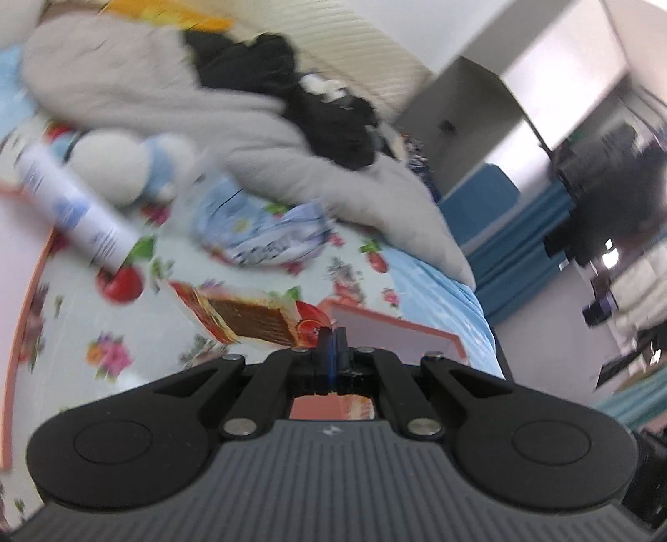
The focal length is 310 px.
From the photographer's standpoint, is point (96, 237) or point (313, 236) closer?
point (96, 237)

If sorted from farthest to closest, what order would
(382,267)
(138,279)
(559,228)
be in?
(559,228) → (382,267) → (138,279)

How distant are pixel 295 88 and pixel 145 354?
2.414 feet

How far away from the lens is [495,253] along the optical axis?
226.3cm

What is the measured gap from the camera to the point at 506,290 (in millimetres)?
2109

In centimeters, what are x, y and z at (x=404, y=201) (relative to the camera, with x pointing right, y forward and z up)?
(21.7, 92.3, 18.2)

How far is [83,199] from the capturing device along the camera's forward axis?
0.277 m

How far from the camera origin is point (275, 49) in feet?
2.822

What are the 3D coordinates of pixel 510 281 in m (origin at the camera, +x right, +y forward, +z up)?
(1.334, 2.085, -0.152)

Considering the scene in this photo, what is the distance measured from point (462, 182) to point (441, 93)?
2.040 feet

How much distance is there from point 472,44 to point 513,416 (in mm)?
2165

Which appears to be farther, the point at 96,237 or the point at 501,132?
the point at 501,132

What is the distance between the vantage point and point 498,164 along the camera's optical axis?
1.726m

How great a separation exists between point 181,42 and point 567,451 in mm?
1148

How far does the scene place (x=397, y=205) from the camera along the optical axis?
84.4 centimetres

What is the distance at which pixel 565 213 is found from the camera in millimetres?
1842

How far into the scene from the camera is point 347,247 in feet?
2.334
